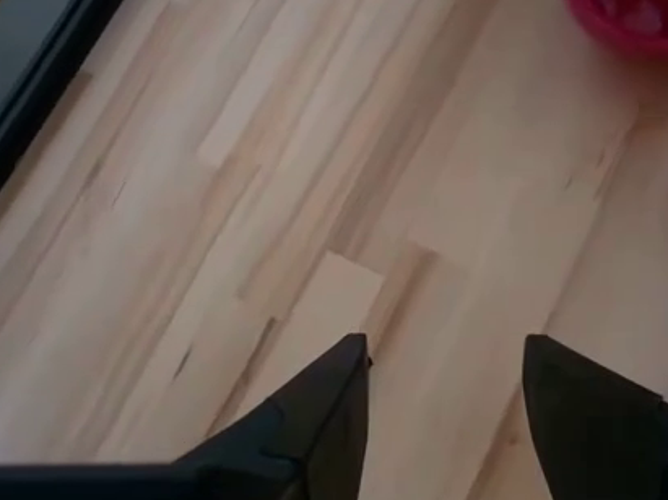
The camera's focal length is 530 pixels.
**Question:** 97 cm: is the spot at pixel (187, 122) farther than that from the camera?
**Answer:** No.

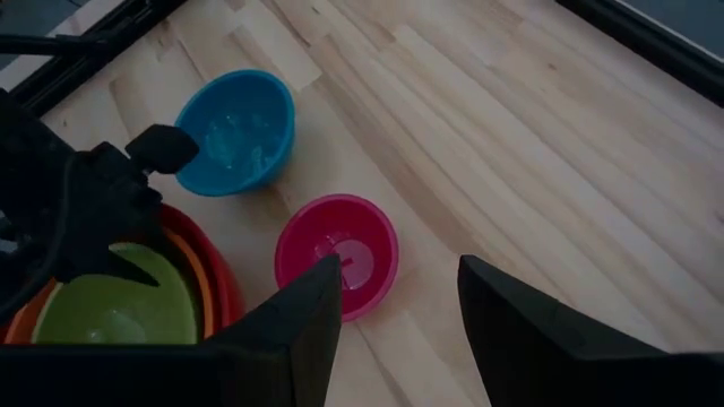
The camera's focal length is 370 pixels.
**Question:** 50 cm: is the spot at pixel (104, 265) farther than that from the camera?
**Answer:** No.

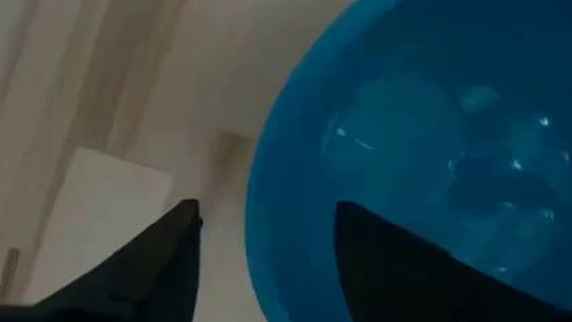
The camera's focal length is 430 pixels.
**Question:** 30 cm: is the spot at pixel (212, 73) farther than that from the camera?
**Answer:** No.

